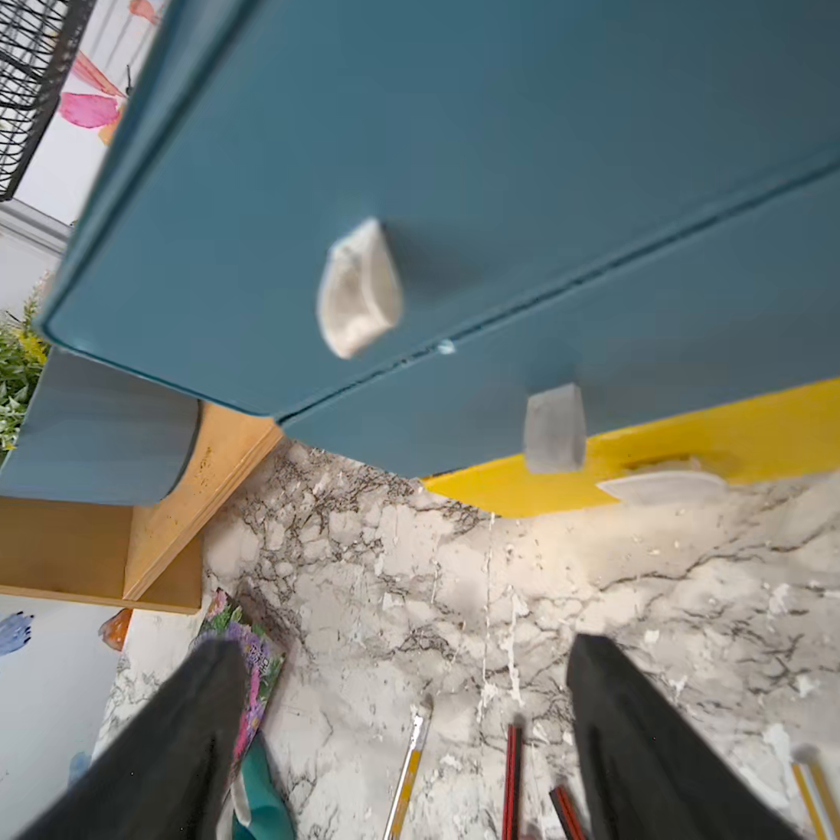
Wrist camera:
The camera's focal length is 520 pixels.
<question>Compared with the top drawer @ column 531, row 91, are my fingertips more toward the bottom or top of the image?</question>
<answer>bottom</answer>
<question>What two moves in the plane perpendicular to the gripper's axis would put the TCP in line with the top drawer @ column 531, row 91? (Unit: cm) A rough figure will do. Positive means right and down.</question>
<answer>[2, -9]</answer>
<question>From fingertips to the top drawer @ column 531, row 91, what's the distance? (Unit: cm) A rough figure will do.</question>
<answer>9</answer>
